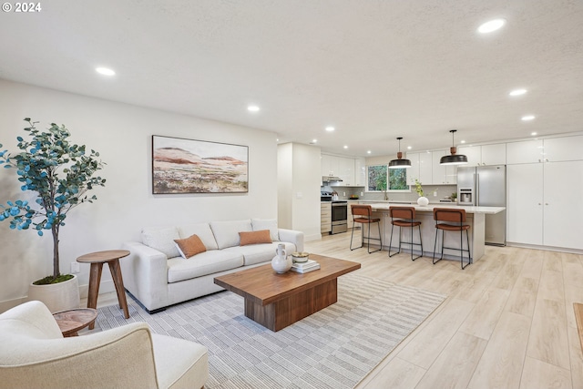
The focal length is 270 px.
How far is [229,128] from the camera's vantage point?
4.61 m

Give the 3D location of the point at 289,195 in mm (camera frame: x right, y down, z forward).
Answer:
(-55, 22, 6516)

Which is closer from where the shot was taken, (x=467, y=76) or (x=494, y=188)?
(x=467, y=76)

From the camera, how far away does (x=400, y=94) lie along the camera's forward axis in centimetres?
322

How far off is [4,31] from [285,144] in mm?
5068

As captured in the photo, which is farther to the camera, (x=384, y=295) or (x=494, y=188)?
(x=494, y=188)

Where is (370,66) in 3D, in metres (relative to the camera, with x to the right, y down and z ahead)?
(0.73, -1.20, 2.51)

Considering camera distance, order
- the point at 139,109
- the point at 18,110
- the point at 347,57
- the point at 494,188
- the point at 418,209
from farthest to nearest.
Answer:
the point at 494,188
the point at 418,209
the point at 139,109
the point at 18,110
the point at 347,57

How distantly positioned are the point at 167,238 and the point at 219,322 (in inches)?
53.8

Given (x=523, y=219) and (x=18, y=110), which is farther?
(x=523, y=219)

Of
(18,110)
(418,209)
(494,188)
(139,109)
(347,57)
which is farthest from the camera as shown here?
(494,188)

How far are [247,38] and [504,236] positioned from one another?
6.76 meters

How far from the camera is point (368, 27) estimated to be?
192 cm

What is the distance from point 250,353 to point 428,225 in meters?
4.34

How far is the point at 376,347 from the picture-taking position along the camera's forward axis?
7.30ft

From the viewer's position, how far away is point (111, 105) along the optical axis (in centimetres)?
344

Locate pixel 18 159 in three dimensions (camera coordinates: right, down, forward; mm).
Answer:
(-2505, -318, 2477)

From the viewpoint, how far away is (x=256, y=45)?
2.17 m

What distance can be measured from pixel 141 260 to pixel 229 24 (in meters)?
2.46

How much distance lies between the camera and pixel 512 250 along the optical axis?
5676 mm

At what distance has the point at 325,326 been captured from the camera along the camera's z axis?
2.57 m

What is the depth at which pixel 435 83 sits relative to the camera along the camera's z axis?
2.90 meters

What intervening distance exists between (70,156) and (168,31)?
1712 millimetres
